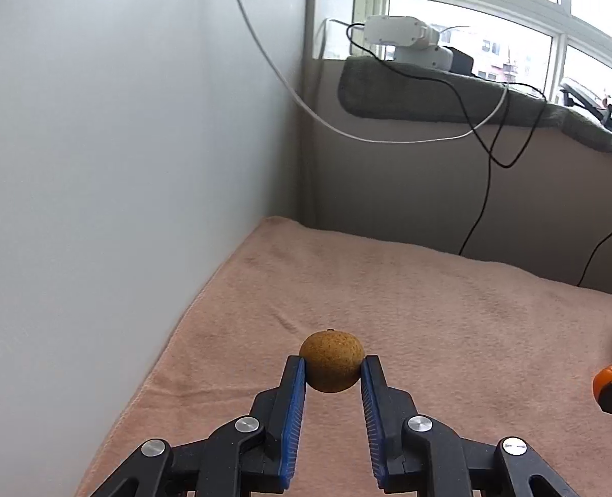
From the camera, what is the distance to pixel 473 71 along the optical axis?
15.02 inches

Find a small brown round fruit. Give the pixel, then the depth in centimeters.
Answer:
(332, 360), 11.0 centimeters

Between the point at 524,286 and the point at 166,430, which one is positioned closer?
the point at 166,430

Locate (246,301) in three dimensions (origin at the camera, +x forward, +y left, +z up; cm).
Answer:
(25.4, 5.0, -4.3)

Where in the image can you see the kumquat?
[607, 377]

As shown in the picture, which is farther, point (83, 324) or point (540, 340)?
point (540, 340)

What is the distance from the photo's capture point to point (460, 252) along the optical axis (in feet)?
1.463

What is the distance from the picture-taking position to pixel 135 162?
0.156m

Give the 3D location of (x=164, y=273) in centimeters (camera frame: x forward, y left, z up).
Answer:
(20.4, 10.0, -1.5)

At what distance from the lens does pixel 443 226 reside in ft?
1.441

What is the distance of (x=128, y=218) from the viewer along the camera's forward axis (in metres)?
0.161

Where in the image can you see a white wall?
(86, 176)

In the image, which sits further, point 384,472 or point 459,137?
point 459,137

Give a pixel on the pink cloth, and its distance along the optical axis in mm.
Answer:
[466, 313], 243 mm

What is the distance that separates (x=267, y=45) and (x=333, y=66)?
139 millimetres

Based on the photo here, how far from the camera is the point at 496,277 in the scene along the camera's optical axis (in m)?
0.281

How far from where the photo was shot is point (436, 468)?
0.054 m

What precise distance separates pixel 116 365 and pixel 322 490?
0.469 feet

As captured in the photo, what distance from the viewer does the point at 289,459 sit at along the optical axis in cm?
6.7

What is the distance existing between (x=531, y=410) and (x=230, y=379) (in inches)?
8.63

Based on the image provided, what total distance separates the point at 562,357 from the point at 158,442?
29.7cm
